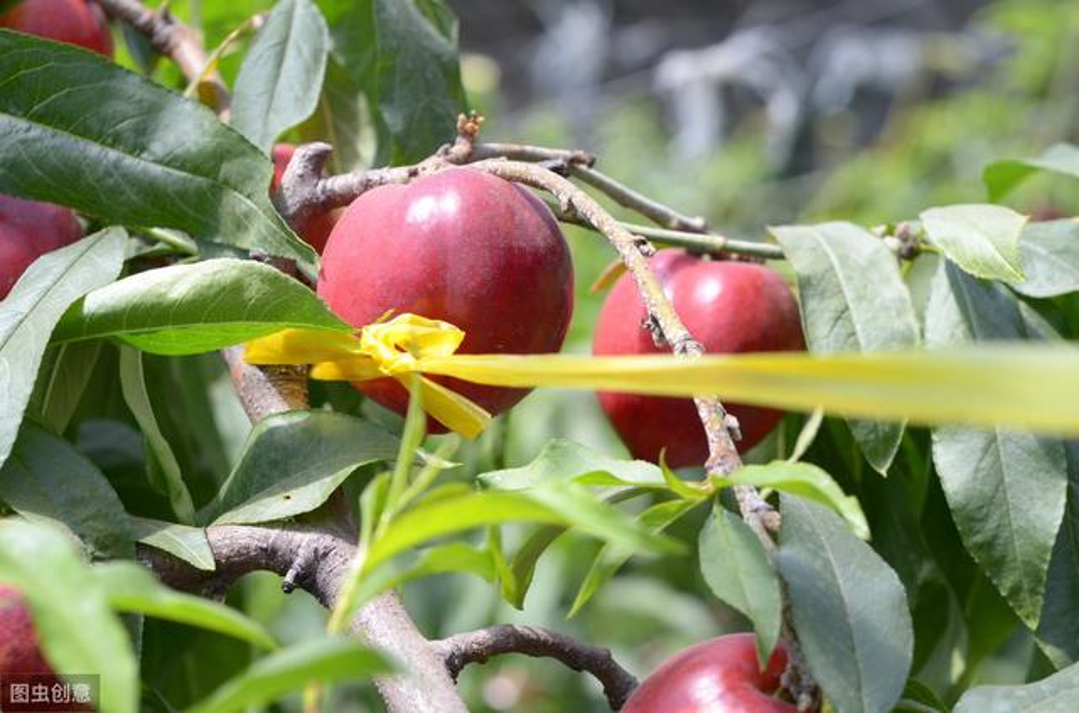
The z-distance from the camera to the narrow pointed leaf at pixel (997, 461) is 0.637 m.
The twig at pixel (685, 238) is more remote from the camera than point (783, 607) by 0.178 m.
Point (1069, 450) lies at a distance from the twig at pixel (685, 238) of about 0.135 m.
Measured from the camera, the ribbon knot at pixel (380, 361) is 0.598 m away.
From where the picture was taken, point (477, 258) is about 0.608 m away.
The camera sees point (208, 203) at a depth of 0.623 m.
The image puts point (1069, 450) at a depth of 0.658 m.
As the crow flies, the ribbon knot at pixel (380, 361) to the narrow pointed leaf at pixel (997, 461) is 0.176 m.
